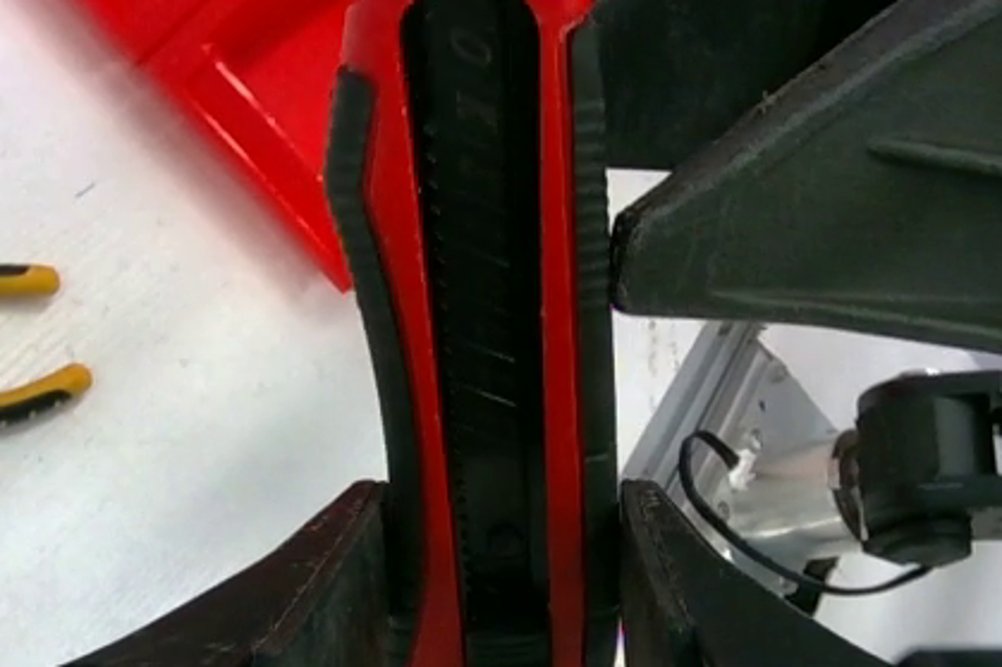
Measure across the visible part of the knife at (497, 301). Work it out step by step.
Physical size ≈ 3.1 cm
Edge pixels: (359, 307), (607, 298)
Size in pixels = √((607 - 359)² + (307 - 298)²) = 248 px
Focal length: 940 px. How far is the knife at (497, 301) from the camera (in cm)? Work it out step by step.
Depth = focal length × physical size / size in pixels = 940 × 3.1 / 248 = 11.8 cm
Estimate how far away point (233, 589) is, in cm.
9.8
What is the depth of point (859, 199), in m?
0.116
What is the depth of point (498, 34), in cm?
9.9
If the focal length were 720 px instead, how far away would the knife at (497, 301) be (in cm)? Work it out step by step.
Depth = focal length × physical size / size in pixels = 720 × 3.1 / 248 = 9.0 cm
